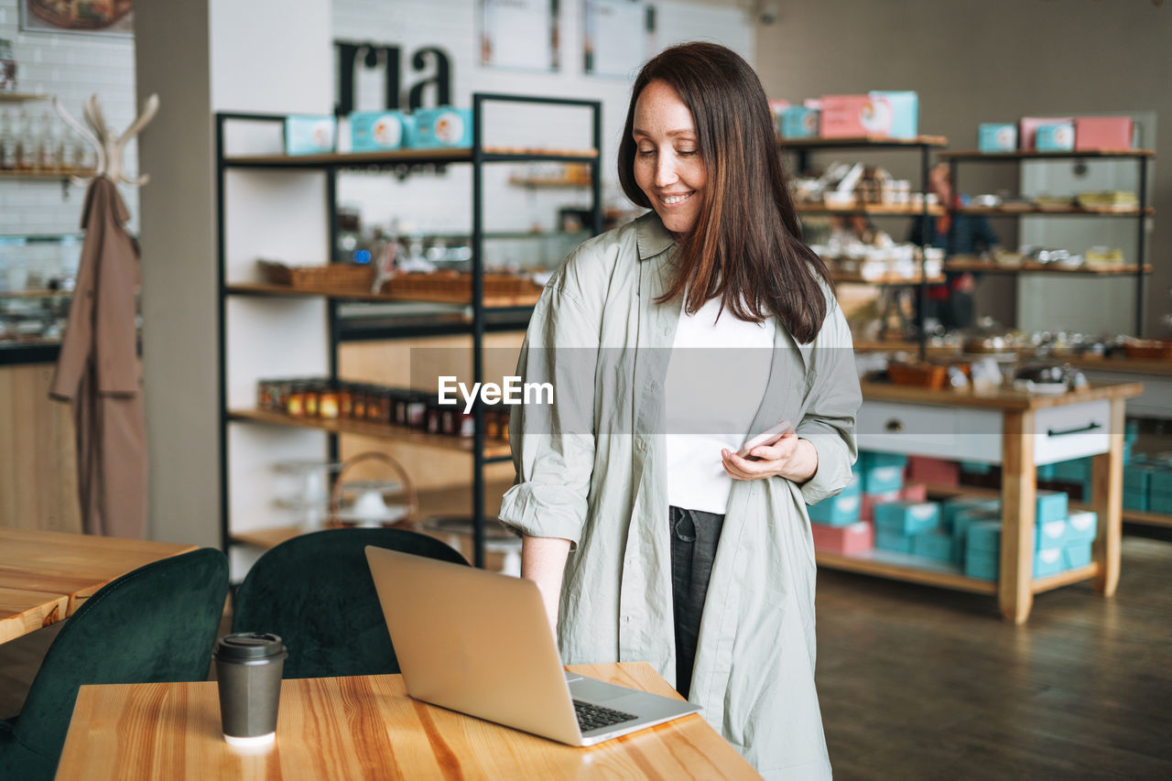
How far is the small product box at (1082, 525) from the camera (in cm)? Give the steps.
Edges: (1080, 511), (1080, 541)
Actual size: about 12.1 cm
Size in the image = 541 - 511 = 30 px
Focal length: about 1240 px
Depth = focal length * actual size / size in the image = 1240 * 12.1 / 30 = 500.1 cm
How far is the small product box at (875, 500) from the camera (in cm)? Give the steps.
Edges: (861, 498), (899, 498)
Actual size: about 16.5 cm
Size in the image = 899 - 861 = 38 px
Depth = focal length * actual size / size in the image = 1240 * 16.5 / 38 = 538.4 cm
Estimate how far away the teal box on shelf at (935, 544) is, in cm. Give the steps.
Edges: (912, 546), (952, 546)
Actual size: about 16.3 cm
Size in the image = 952 - 912 = 40 px
Depth = focal length * actual size / size in the image = 1240 * 16.3 / 40 = 505.3 cm
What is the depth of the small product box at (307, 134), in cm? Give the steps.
Edges: (284, 134), (335, 134)
Actual size: about 18.3 cm
Size in the image = 335 - 284 = 51 px
Depth = focal length * actual size / size in the image = 1240 * 18.3 / 51 = 444.9 cm
